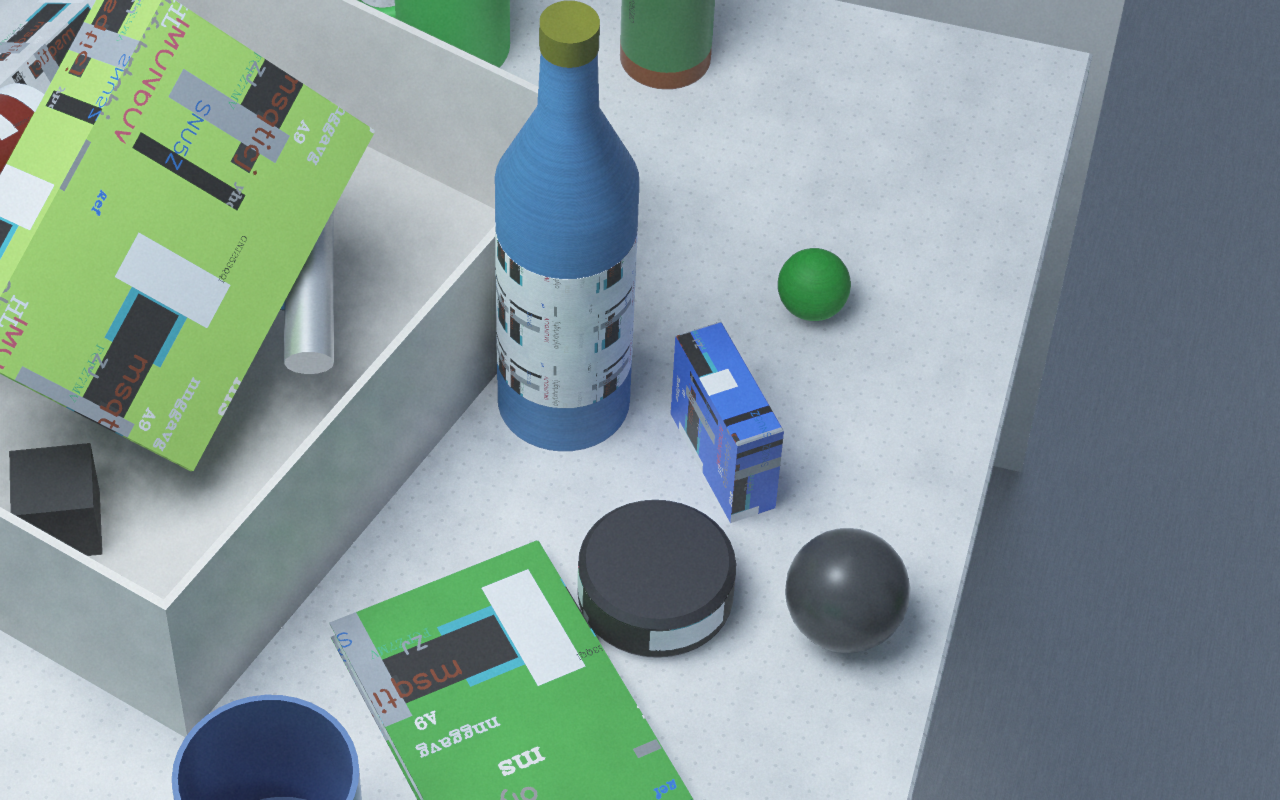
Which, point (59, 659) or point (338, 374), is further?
point (338, 374)

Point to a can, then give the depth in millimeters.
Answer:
[656, 578], 1579 millimeters

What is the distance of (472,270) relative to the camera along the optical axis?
1606mm

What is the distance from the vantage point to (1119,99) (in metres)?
2.838

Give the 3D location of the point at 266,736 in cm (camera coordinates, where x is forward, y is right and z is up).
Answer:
(147.8, -18.6, -16.8)

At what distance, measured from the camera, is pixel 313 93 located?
158.9 centimetres

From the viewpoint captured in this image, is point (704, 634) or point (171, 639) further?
point (704, 634)

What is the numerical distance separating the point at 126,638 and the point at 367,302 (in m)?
0.307

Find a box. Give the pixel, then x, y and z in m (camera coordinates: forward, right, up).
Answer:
(726, 422), at (1.598, 0.047, -0.012)

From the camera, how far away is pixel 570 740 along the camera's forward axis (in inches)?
60.57

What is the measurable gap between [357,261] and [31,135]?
0.260 m

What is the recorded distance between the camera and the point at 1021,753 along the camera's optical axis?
2.383 m

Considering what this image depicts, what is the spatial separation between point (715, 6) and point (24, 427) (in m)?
0.530

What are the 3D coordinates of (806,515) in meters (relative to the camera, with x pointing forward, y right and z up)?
(1.651, 0.093, -0.064)

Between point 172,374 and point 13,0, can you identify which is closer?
point 172,374

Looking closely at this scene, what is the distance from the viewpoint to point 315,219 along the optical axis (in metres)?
1.611

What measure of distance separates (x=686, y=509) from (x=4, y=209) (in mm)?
395

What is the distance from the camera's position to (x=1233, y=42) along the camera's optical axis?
289.1cm

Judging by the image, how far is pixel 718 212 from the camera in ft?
5.867
